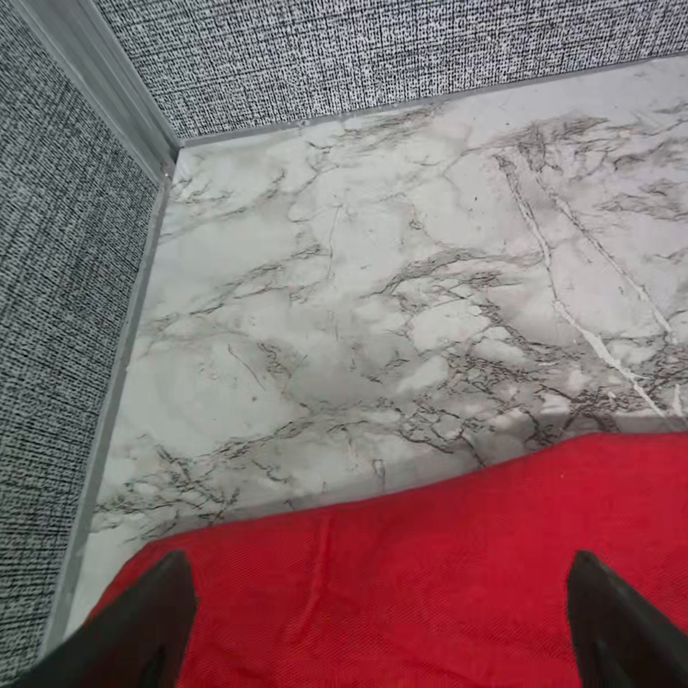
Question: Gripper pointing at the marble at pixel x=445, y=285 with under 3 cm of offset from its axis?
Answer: no

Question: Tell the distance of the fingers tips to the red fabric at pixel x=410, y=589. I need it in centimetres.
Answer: 12.7

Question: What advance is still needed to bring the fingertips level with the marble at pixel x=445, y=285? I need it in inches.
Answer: 9.1

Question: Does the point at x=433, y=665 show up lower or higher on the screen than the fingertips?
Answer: lower

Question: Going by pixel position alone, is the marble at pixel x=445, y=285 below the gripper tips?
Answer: no

